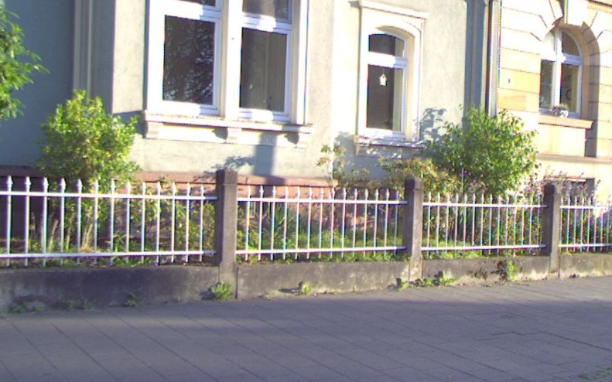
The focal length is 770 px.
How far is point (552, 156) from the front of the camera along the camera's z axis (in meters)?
16.2

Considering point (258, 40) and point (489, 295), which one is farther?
point (258, 40)

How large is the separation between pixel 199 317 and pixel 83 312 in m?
1.06

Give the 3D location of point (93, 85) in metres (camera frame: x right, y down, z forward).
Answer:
(-2.76, -1.33, 10.16)

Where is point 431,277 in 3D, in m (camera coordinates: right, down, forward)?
(1.60, 1.05, 9.68)

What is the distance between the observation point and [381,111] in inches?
724

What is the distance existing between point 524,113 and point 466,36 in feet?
6.94

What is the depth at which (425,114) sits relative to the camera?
14457 millimetres

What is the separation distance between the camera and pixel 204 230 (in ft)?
28.4

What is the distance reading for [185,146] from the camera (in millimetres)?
10631

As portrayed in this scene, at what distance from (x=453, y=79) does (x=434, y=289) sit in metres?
6.61

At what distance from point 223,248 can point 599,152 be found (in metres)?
11.8

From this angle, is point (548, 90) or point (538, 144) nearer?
point (538, 144)

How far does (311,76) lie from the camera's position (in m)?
11.6

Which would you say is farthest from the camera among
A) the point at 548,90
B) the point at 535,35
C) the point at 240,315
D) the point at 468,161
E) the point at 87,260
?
the point at 548,90

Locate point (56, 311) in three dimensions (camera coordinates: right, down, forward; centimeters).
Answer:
(-229, 107, 715)

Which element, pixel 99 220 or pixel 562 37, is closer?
pixel 99 220

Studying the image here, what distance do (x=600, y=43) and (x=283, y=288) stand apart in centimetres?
1170

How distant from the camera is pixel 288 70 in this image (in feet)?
38.1

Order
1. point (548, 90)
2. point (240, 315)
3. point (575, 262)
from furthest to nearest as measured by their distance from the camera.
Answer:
point (548, 90), point (575, 262), point (240, 315)

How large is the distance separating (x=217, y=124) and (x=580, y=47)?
10187 millimetres

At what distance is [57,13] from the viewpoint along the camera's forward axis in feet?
35.8

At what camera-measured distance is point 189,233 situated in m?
8.76
